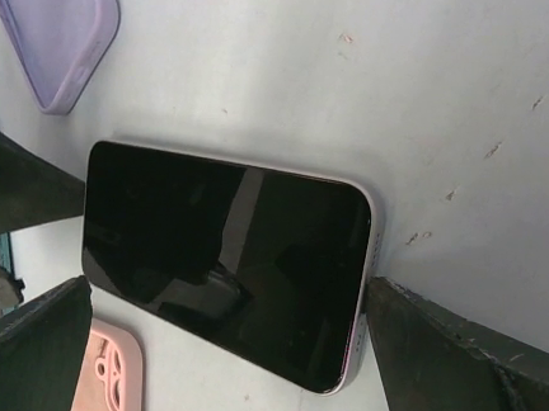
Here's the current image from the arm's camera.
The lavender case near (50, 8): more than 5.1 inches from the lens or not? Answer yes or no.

Yes.

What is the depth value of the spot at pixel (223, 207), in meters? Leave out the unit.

0.188

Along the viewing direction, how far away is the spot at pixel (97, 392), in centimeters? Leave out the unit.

24.3

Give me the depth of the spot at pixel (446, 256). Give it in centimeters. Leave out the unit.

14.2

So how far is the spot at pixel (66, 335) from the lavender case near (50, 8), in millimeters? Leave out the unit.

207

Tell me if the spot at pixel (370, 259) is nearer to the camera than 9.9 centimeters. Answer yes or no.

No.

